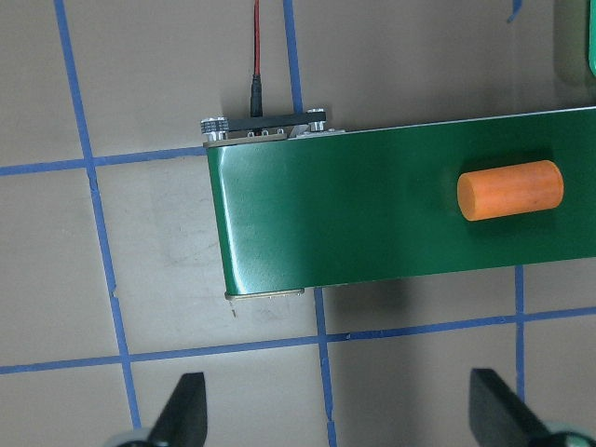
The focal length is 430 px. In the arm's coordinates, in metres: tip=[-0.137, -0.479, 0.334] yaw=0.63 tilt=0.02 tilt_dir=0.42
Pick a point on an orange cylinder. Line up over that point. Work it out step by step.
Orange cylinder: at (528, 186)
Going straight down, the gripper lands at: (309, 251)
Offset right in the picture ~ 0.197 m
Offset up in the picture ~ 0.060 m
Picture right, in the arm's axes = (cos(yaw), sin(yaw)) = (cos(0.63), sin(0.63)) = (0.808, 0.589)
Picture up, in the arm's axes = (-sin(yaw), cos(yaw)) = (-0.589, 0.808)
Move = offset right * picture right + offset up * picture up = 0.197 * (0.808, 0.589) + 0.060 * (-0.589, 0.808) = (0.124, 0.165) m
Goal = tip + move = (-0.137, -0.479) + (0.124, 0.165) = (-0.013, -0.314) m
Length of the move = sqrt(0.124**2 + 0.165**2) = 0.206 m
Lined up to begin with (within 0.02 m)? 0.206 >= 0.02, so no
